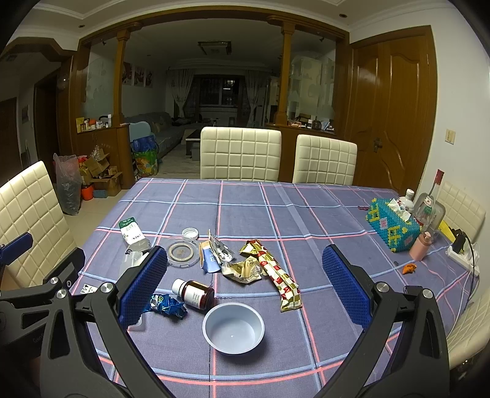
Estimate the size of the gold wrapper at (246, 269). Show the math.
Physical span ≈ 7.2 cm
Edge pixels: (225, 276), (260, 266)
Apparent span = sqrt((260 - 225)^2 + (276 - 266)^2) = 36 px
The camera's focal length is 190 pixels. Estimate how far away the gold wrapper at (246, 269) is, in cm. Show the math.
Depth = focal length * physical span / apparent span = 190 * 7.2 / 36 = 38.0 cm
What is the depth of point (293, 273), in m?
0.38
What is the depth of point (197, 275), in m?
0.35
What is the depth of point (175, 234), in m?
0.46
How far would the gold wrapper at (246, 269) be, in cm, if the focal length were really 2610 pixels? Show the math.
Depth = focal length * physical span / apparent span = 2610 * 7.2 / 36 = 522.0 cm
